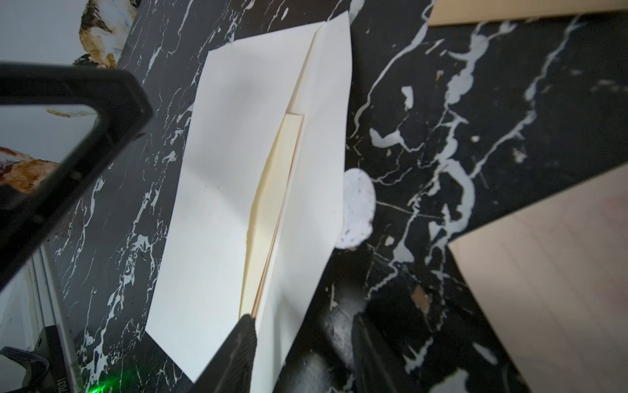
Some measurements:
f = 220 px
fingers -> the envelope near (275, 79): lateral, vertical, depth in mm? Roughly is fine. Use a full sentence.
Seen from the gripper's frame, the fingertips reach the envelope near (275, 79) by moving 20 mm to the left, 89 mm up and 95 mm forward.

